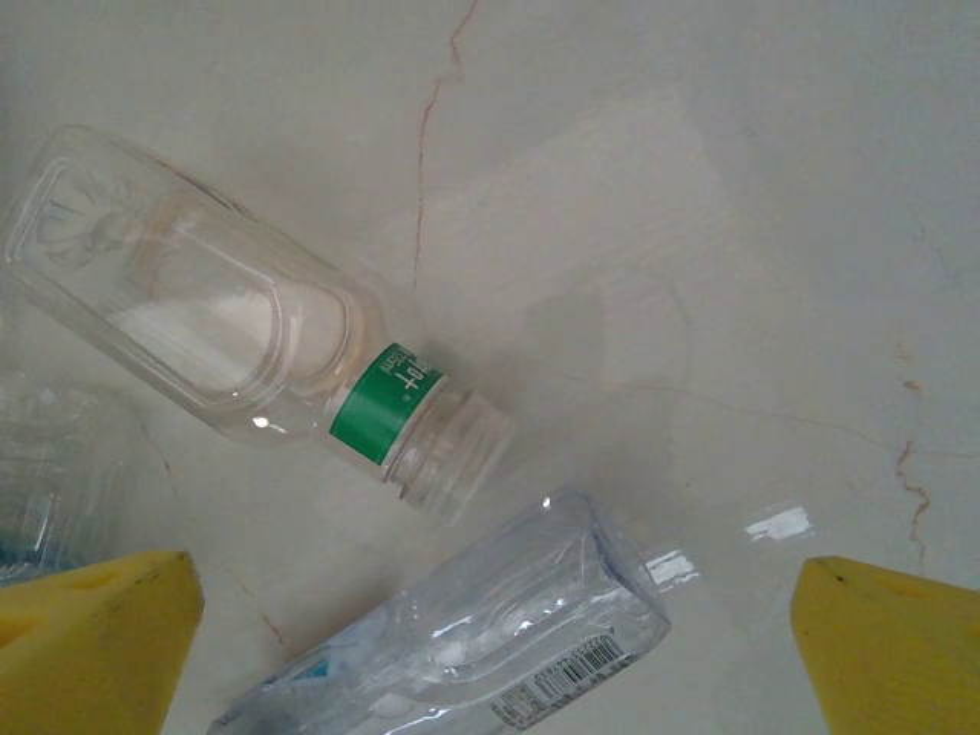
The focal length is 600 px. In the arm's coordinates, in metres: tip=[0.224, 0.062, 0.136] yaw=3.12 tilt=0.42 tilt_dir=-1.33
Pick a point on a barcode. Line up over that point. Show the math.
Barcode: at (564, 679)
Where the gripper would land: (533, 442)
Error right in the picture: about 0.011 m
Error up in the picture: about -0.058 m
Picture right, in the arm's axes = (cos(yaw), sin(yaw)) = (cos(3.12), sin(3.12)) = (-1.000, 0.022)
Picture up, in the arm's axes = (-sin(yaw), cos(yaw)) = (-0.022, -1.000)
Move = error right * picture right + error up * picture up = 0.011 * (-1.000, 0.022) + (-0.058) * (-0.022, -1.000) = (-0.010, 0.058) m
Target = tip + move = (0.224, 0.062) + (-0.010, 0.058) = (0.214, 0.120) m
Length of the move = sqrt((-0.010)^2 + 0.058^2) = 0.059 m
Lined up to begin with (within 0.02 m)? 0.059 >= 0.02, so no
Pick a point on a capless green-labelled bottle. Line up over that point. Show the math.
Capless green-labelled bottle: at (230, 346)
Where the gripper would land: (533, 442)
Error right in the picture: about -0.084 m
Error up in the picture: about 0.035 m
Picture right, in the arm's axes = (cos(yaw), sin(yaw)) = (cos(3.12), sin(3.12)) = (-1.000, 0.022)
Picture up, in the arm's axes = (-sin(yaw), cos(yaw)) = (-0.022, -1.000)
Move = error right * picture right + error up * picture up = -0.084 * (-1.000, 0.022) + 0.035 * (-0.022, -1.000) = (0.083, -0.037) m
Target = tip + move = (0.224, 0.062) + (0.083, -0.037) = (0.307, 0.025) m
Length of the move = sqrt(0.083^2 + (-0.037)^2) = 0.091 m
Lined up to begin with (within 0.02 m)? 0.091 >= 0.02, so no
